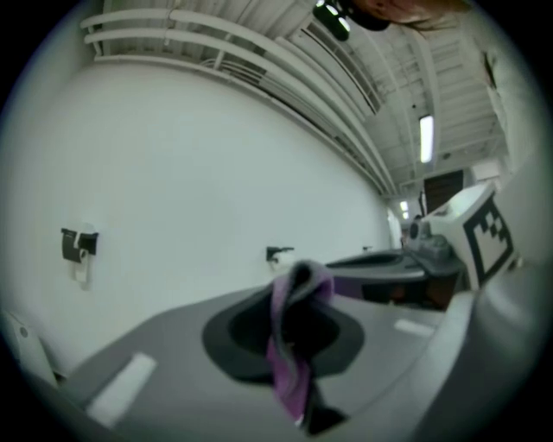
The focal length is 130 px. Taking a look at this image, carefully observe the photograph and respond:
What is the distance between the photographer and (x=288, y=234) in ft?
3.070

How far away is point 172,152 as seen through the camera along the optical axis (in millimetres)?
545

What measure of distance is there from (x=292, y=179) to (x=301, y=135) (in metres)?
0.651

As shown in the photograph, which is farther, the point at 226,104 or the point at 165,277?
the point at 226,104

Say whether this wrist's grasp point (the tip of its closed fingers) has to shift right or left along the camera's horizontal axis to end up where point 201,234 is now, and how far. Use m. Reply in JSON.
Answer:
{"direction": "left", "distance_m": 0.392}

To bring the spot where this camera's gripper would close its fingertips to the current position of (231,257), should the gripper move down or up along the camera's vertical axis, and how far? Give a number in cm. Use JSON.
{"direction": "down", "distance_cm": 14.6}

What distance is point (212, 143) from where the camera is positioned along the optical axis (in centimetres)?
69.0

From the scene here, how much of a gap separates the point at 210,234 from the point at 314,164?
3.960 feet

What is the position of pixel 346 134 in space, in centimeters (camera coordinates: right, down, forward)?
(87.4, -111.6, 136.4)

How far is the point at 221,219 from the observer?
67.7cm

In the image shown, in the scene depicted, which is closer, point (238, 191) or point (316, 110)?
point (238, 191)

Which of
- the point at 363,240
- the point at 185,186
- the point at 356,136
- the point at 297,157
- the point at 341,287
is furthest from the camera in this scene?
the point at 363,240

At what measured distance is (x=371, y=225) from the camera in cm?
221.9

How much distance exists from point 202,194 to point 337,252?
1325 millimetres

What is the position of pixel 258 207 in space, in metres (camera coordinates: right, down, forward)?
(-0.120, -0.089, 0.824)

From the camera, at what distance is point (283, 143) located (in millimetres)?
1060

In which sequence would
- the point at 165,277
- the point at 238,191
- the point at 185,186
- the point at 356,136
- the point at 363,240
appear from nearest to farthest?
the point at 165,277, the point at 185,186, the point at 238,191, the point at 356,136, the point at 363,240

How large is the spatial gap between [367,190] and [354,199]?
97.7 centimetres

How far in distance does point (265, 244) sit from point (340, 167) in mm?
1645

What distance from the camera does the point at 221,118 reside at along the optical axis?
738 millimetres

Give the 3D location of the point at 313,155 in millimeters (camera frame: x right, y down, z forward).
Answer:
(391, -721, 1309)

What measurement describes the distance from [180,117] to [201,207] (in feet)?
2.028

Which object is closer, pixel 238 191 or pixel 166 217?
pixel 166 217

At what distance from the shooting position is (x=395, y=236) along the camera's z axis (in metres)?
3.619

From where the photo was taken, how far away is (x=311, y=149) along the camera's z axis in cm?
131.1

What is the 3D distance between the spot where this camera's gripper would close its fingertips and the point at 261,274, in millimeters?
720

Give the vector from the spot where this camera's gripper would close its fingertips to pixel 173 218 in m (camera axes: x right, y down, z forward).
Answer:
(-0.512, -0.066, 0.421)
